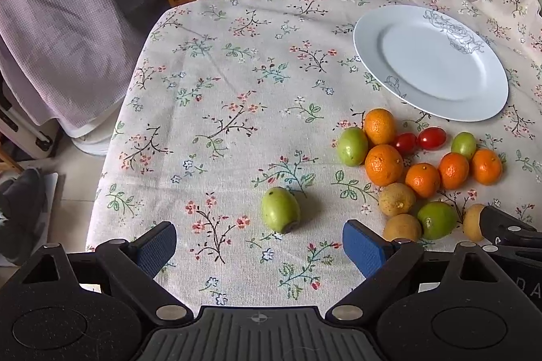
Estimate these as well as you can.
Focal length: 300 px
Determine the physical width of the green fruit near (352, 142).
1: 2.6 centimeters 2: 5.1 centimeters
1

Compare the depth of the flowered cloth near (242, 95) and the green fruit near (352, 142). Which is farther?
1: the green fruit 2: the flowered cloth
2

